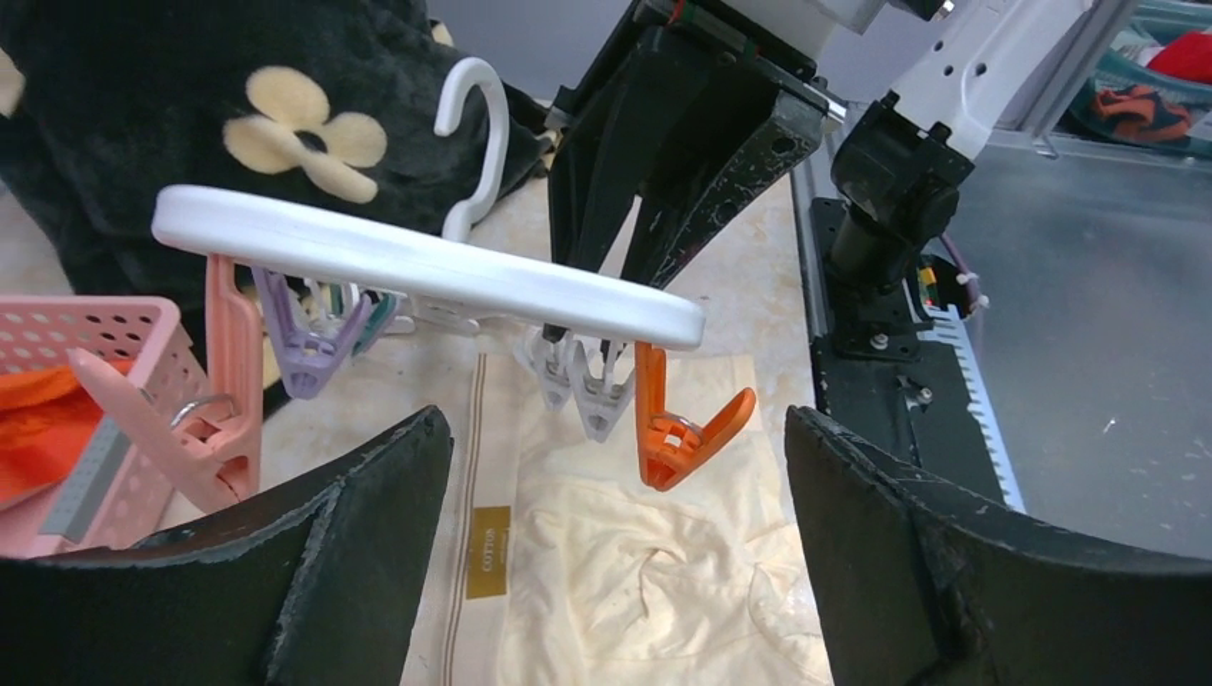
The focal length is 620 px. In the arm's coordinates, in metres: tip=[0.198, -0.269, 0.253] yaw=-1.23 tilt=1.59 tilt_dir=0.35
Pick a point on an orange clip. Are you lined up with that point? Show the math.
Orange clip: pixel (679, 443)
Where the gripper would land if lowered vertically: (612, 671)
Gap right in the picture ≈ 0.019 m
Gap up in the picture ≈ 0.015 m
Picture right, in the arm's axes = (cos(yaw), sin(yaw)) = (cos(-1.23), sin(-1.23)) = (0.334, -0.942)
Picture up, in the arm's axes = (-sin(yaw), cos(yaw)) = (0.942, 0.334)
Move = gap right * picture right + gap up * picture up = 0.019 * (0.334, -0.942) + 0.015 * (0.942, 0.334) = (0.020, -0.013) m
Goal = tip + move = (0.198, -0.269) + (0.020, -0.013) = (0.218, -0.282) m
Distance to move = sqrt(0.020^2 + (-0.013)^2) = 0.024 m
Lined up (within 0.02 m)? 0.024 >= 0.02, so no
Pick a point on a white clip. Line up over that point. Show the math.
White clip: pixel (603, 396)
Where the gripper would land if lowered vertically: (612, 671)
Gap right in the picture ≈ -0.004 m
Gap up in the picture ≈ 0.066 m
Picture right, in the arm's axes = (cos(yaw), sin(yaw)) = (cos(-1.23), sin(-1.23)) = (0.334, -0.942)
Picture up, in the arm's axes = (-sin(yaw), cos(yaw)) = (0.942, 0.334)
Move = gap right * picture right + gap up * picture up = -0.004 * (0.334, -0.942) + 0.066 * (0.942, 0.334) = (0.061, 0.026) m
Goal = tip + move = (0.198, -0.269) + (0.061, 0.026) = (0.259, -0.243) m
Distance to move = sqrt(0.061^2 + 0.026^2) = 0.066 m
Lined up before moving (within 0.02 m)? 0.066 >= 0.02, so no
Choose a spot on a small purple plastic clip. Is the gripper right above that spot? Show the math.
Small purple plastic clip: pixel (309, 350)
Where the gripper would land if lowered vertically: (612, 671)
Gap right in the picture ≈ -0.111 m
Gap up in the picture ≈ 0.061 m
Picture right, in the arm's axes = (cos(yaw), sin(yaw)) = (cos(-1.23), sin(-1.23)) = (0.334, -0.942)
Picture up, in the arm's axes = (-sin(yaw), cos(yaw)) = (0.942, 0.334)
Move = gap right * picture right + gap up * picture up = -0.111 * (0.334, -0.942) + 0.061 * (0.942, 0.334) = (0.020, 0.125) m
Goal = tip + move = (0.198, -0.269) + (0.020, 0.125) = (0.218, -0.144) m
Distance to move = sqrt(0.020^2 + 0.125^2) = 0.127 m
Lined up (within 0.02 m)? 0.127 >= 0.02, so no
